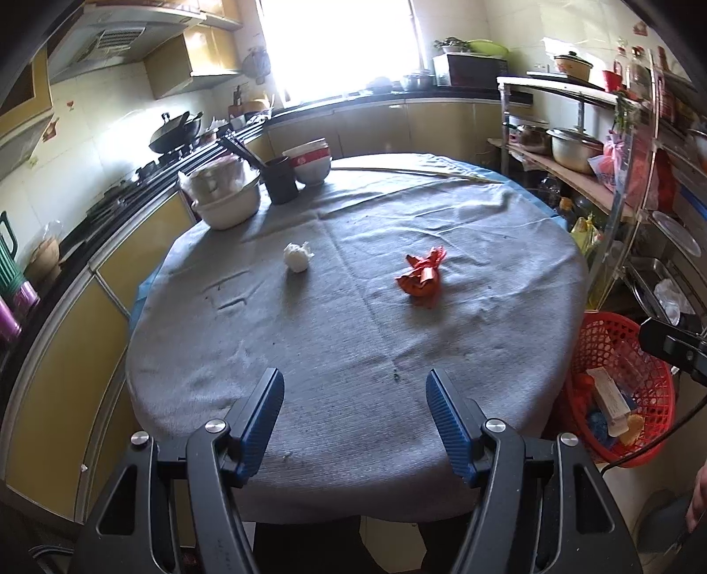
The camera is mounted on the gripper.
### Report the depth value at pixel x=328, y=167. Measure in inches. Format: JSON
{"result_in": 24.7}

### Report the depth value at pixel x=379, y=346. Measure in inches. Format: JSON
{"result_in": 10.9}

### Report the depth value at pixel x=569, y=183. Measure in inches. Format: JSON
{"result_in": 21.5}

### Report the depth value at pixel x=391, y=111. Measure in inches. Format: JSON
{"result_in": 50.7}

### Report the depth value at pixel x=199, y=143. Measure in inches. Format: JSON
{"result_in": 41.4}

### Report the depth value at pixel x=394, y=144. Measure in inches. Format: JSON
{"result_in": 56.1}

